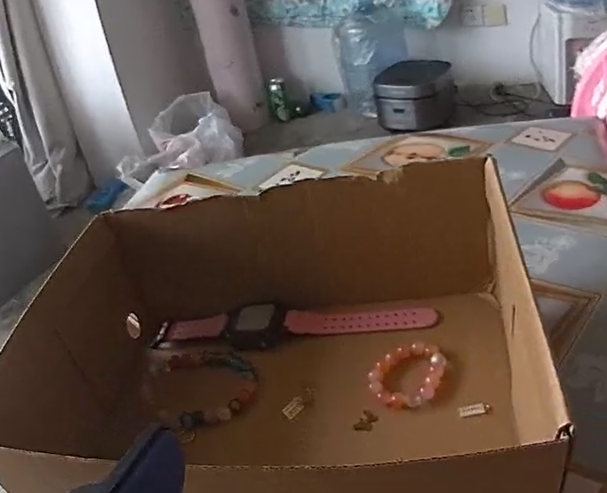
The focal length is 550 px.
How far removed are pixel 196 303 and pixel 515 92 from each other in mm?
1803

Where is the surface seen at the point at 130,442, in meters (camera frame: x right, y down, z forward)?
(-0.124, 0.132, 0.349)

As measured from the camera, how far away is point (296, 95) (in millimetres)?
2130

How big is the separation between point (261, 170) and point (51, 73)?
147.9cm

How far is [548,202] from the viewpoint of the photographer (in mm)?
460

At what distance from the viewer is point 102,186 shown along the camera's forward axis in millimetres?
1945

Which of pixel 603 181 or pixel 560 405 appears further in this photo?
pixel 603 181

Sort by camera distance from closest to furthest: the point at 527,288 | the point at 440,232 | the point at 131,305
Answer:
the point at 527,288 < the point at 440,232 < the point at 131,305

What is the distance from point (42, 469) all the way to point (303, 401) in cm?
17.5

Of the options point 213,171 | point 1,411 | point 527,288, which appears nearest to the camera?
point 527,288

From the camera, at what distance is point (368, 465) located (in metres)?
0.174

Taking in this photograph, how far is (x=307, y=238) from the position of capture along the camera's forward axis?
385 mm

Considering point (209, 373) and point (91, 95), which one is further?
point (91, 95)

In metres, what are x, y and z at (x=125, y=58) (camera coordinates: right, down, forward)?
(-0.634, -0.647, 1.754)

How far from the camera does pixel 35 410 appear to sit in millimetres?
301

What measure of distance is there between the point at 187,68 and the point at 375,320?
76.79 inches

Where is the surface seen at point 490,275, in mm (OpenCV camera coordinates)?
(134, 21, 378)

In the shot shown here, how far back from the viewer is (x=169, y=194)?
0.676 metres

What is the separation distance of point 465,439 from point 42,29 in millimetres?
1924

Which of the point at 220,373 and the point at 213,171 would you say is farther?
the point at 213,171

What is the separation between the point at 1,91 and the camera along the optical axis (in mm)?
1698

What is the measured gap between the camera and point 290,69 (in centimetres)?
212.8

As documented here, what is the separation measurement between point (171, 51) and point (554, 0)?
1411 mm
